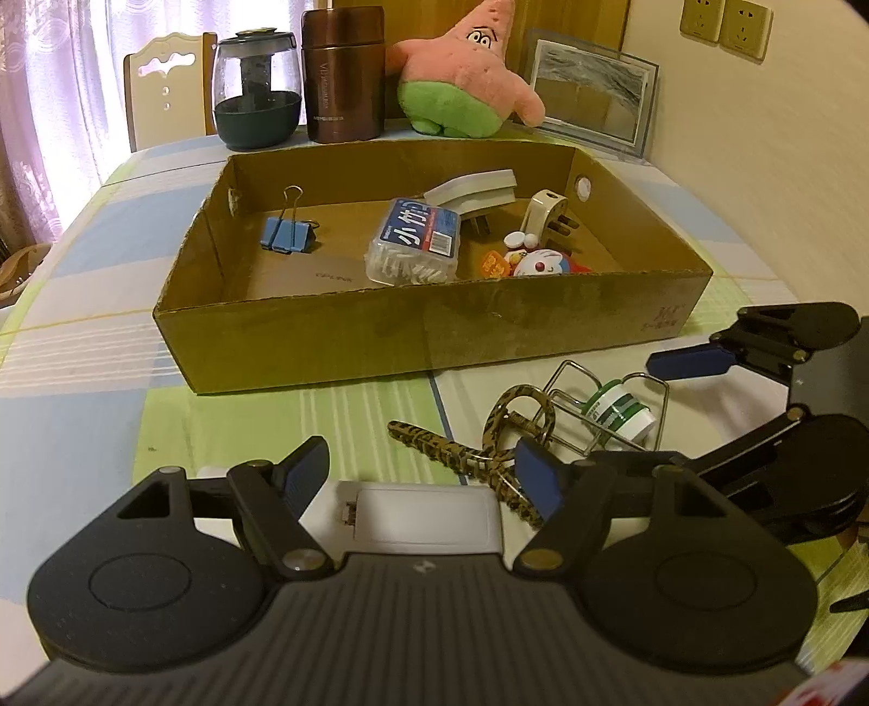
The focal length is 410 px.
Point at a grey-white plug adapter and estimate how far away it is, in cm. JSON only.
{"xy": [478, 196], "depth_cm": 30.1}
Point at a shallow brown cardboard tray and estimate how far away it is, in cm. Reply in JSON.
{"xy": [434, 331], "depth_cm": 20.8}
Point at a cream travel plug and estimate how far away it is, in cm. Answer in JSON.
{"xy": [549, 216], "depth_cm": 29.6}
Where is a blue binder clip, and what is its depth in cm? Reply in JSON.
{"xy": [287, 234], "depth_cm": 30.2}
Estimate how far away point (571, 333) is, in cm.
23.4
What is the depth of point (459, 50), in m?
0.432
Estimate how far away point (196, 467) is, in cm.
18.1
